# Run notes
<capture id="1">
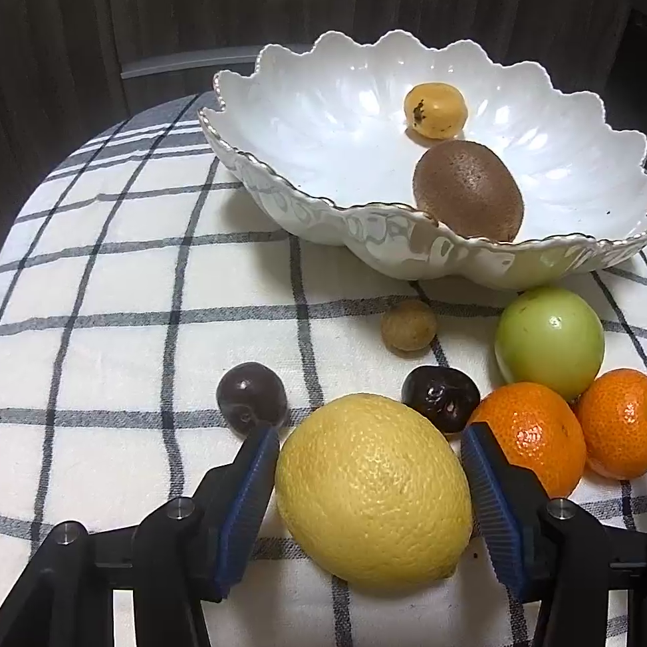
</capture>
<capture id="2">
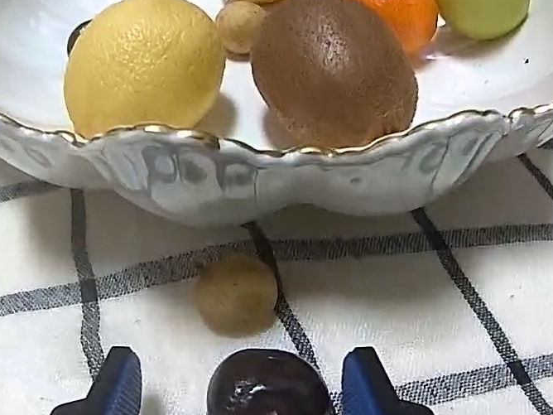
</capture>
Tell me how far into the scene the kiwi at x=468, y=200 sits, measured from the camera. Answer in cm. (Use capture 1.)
18.3 cm
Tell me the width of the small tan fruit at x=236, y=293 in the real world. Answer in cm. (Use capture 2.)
2.3 cm
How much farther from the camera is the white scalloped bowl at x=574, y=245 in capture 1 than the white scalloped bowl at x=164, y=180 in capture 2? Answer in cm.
2.0 cm
